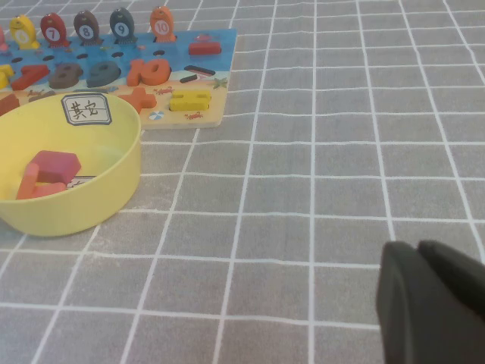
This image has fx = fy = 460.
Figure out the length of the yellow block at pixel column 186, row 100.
~3.5 cm.
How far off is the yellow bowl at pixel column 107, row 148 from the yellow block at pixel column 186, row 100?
~8.1 cm.
